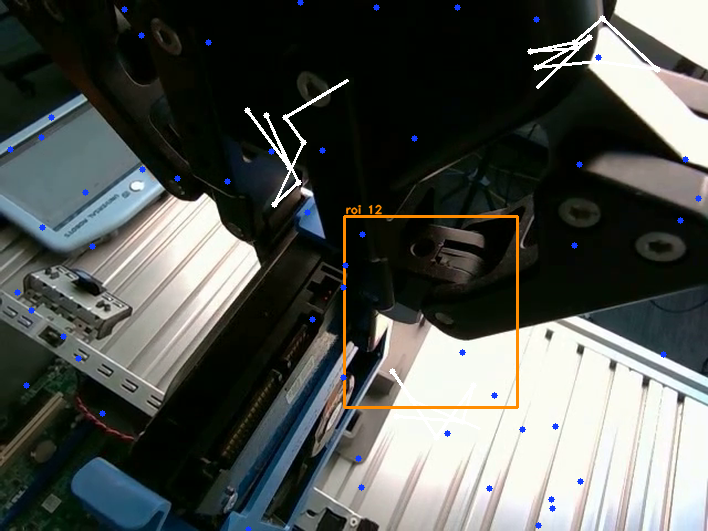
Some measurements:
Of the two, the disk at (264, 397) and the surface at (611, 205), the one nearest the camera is the surface at (611, 205).
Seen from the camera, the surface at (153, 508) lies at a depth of 9cm.
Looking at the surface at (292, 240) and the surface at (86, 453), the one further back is the surface at (86, 453).
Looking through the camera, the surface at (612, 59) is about 6cm away.
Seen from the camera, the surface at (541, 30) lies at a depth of 5cm.
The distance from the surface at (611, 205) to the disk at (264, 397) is 8cm.
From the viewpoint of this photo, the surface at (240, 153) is 10cm away.
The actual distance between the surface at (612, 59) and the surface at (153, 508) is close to 11cm.
